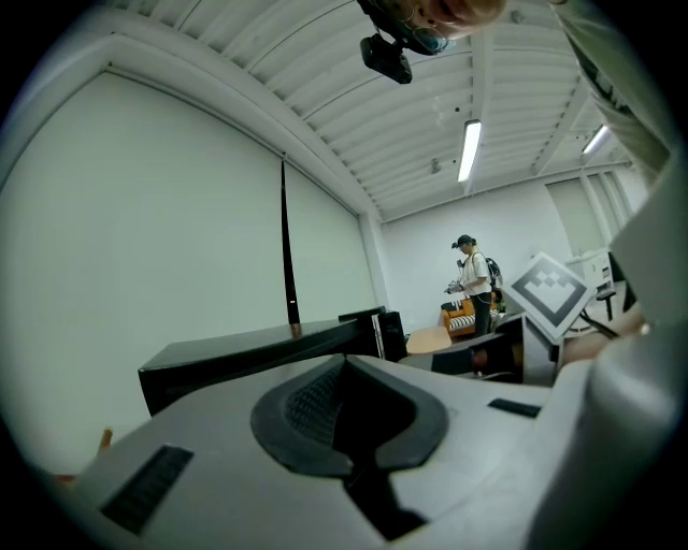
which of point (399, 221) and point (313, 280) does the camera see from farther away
point (399, 221)
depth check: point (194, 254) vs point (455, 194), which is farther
point (455, 194)
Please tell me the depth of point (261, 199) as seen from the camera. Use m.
1.11 m
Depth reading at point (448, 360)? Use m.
0.12 m
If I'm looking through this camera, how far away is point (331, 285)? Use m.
1.67 m
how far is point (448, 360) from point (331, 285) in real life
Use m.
1.57 m
